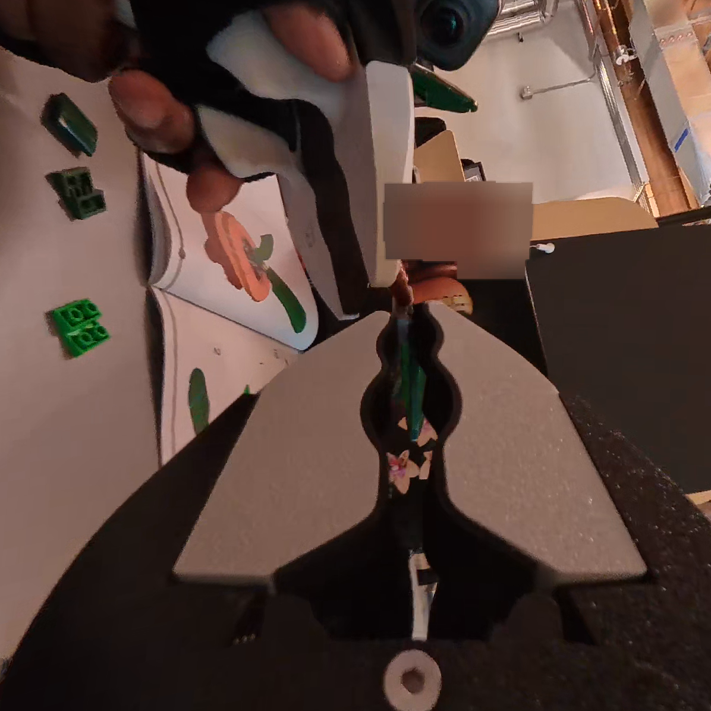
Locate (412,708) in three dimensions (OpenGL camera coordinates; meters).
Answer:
(0.007, -0.038, -0.051)

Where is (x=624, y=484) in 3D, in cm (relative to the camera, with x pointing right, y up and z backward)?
(4.3, -2.1, -7.1)

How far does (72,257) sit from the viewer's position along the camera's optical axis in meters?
0.18

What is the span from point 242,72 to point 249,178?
0.04 metres

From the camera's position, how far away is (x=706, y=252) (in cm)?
49.2

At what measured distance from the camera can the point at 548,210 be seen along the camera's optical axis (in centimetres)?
51.0

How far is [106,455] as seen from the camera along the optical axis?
0.569 ft

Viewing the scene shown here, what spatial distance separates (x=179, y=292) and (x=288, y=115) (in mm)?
104

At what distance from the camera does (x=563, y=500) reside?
0.07 metres

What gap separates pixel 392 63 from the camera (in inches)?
4.88

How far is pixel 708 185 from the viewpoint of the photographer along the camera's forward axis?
2.98 metres

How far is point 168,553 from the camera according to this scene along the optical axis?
0.228 feet

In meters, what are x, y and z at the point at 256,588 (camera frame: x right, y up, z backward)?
(-0.012, -0.030, -0.064)

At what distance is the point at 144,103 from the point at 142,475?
125mm

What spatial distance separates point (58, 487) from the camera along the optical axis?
0.15 meters
